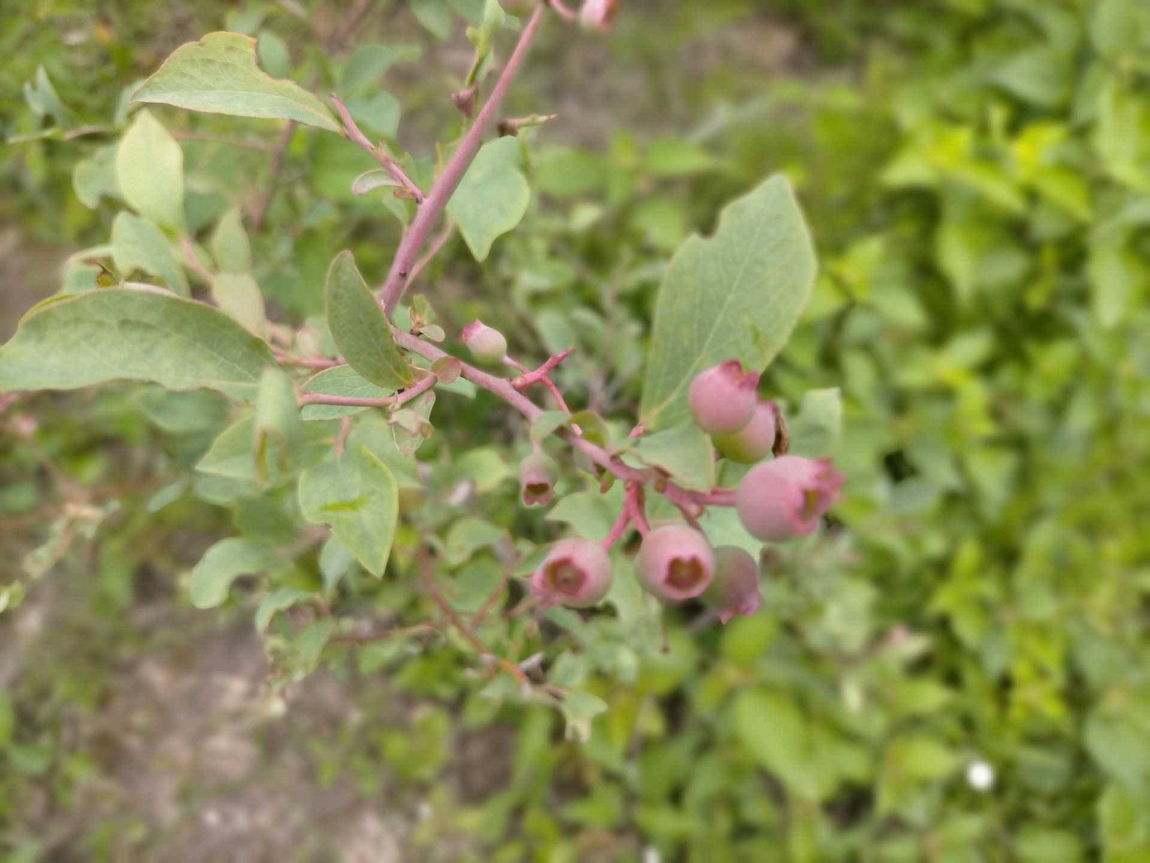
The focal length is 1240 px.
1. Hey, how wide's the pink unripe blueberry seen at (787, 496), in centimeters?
I'd put it at 0.8 centimeters.
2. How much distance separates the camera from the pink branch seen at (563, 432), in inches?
5.4 inches.
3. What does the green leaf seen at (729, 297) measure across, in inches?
I'd say 0.6 inches.
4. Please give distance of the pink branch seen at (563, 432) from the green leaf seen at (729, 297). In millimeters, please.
Estimated: 24 millimeters.
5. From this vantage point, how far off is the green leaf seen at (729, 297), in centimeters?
I'd say 13.7 centimeters.
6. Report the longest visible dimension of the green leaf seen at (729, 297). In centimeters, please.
I'd say 3.0 centimeters.
